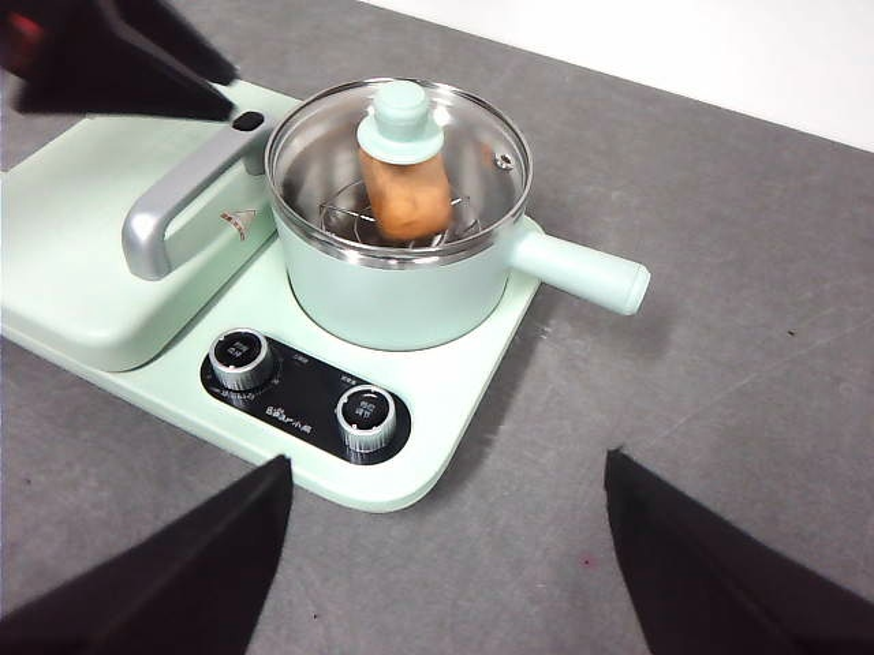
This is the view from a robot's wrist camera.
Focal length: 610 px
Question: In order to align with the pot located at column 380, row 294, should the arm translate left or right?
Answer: Easy: left.

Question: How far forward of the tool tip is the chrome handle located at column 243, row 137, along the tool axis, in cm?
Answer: About 30.8 centimeters.

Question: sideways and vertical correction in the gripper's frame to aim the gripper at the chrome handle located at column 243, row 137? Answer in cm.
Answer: Move 13.1 centimeters to the left and 4.2 centimeters up.

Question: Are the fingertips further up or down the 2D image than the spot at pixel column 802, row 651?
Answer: The fingertips are further up in the 2D image.

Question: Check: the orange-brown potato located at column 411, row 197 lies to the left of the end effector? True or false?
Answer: true

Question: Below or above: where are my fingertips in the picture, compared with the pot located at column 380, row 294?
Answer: The fingertips appear below the pot located at column 380, row 294 in the picture.

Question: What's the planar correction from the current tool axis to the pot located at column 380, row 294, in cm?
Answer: The alignment correction needed for the pot located at column 380, row 294 in the gripper frame is 3.8 centimeters to the left and 3.6 centimeters down.

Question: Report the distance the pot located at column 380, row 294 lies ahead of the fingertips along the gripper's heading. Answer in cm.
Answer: 22.4 centimeters along the approach axis.

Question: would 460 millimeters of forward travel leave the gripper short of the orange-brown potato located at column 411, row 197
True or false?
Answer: false

